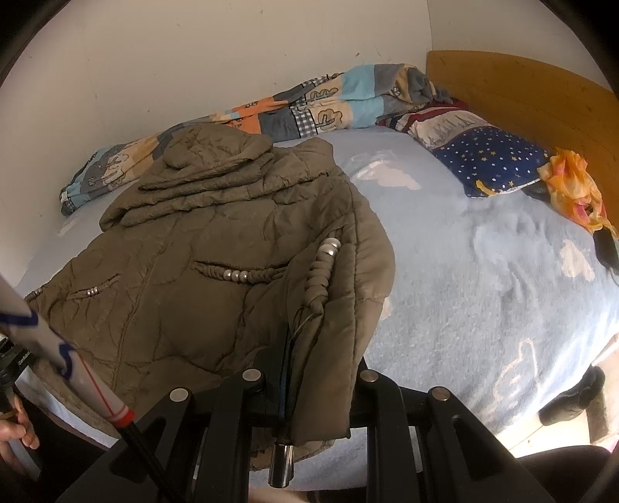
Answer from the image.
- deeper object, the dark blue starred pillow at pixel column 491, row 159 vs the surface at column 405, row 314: the dark blue starred pillow at pixel column 491, row 159
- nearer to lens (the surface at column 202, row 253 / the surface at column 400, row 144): the surface at column 202, row 253
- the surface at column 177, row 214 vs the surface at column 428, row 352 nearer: the surface at column 428, row 352
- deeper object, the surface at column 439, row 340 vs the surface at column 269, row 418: the surface at column 439, row 340
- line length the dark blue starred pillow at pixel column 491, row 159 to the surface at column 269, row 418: 590 mm
